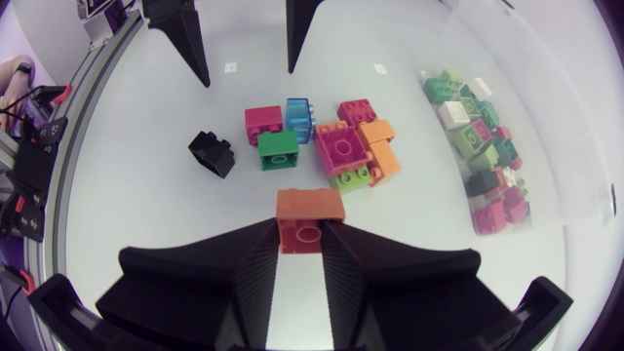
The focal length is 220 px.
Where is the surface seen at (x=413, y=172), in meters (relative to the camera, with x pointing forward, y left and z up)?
(0.213, -0.117, -0.008)

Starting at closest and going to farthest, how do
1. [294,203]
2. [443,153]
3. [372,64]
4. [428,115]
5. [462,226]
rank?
1. [294,203]
2. [462,226]
3. [443,153]
4. [428,115]
5. [372,64]

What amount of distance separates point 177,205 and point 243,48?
21.8 cm

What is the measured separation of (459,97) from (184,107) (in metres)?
0.313

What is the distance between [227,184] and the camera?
7.40 inches

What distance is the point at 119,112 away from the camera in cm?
20.7

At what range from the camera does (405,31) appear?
34.2 centimetres

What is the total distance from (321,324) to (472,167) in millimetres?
221

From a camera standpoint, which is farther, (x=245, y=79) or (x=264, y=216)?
(x=245, y=79)

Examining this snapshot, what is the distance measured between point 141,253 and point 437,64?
319mm

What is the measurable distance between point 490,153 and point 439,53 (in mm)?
140

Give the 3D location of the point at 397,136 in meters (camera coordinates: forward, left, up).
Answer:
(0.229, -0.104, 0.030)

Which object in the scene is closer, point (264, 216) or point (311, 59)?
point (264, 216)

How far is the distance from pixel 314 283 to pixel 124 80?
35.7 cm

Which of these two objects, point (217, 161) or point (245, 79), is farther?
point (245, 79)

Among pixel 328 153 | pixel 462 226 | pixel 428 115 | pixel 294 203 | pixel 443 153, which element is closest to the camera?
pixel 294 203

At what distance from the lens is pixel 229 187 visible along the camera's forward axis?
0.614ft

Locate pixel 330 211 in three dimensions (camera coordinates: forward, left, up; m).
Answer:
(0.095, -0.012, -0.020)

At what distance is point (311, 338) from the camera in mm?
140

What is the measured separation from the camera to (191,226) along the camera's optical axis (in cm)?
16.9

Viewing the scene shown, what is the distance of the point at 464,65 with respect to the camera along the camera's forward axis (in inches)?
7.00

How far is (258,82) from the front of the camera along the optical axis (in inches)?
9.48

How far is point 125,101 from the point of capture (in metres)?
0.214
